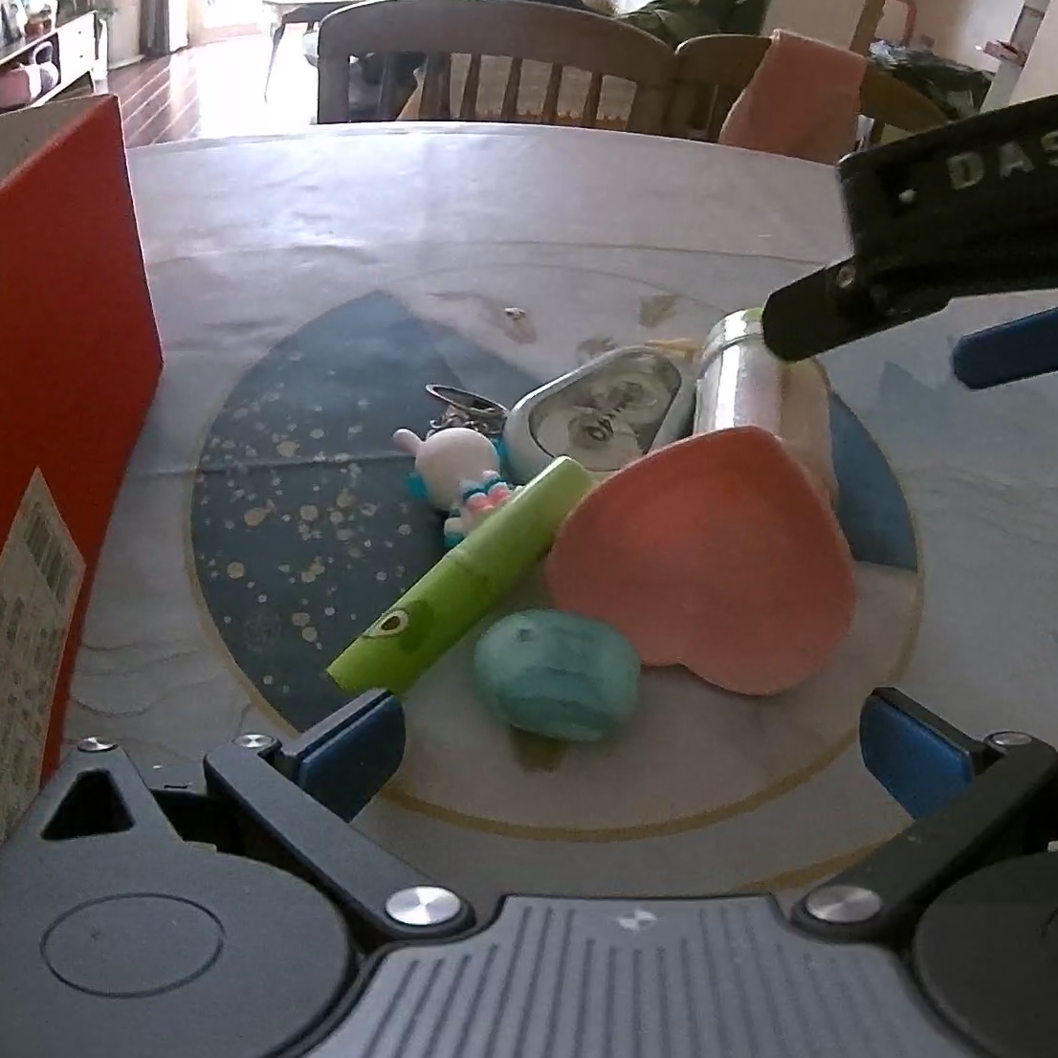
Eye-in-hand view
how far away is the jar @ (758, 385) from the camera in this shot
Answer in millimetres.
approx. 212 millimetres
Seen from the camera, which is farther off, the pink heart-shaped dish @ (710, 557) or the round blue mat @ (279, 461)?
the round blue mat
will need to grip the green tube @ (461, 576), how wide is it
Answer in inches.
approx. 0.7 inches
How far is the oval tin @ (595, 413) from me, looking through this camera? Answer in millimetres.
approx. 224 millimetres
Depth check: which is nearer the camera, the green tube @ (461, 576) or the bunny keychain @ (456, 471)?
the green tube
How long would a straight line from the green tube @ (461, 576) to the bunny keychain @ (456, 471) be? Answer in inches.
approx. 1.7 inches
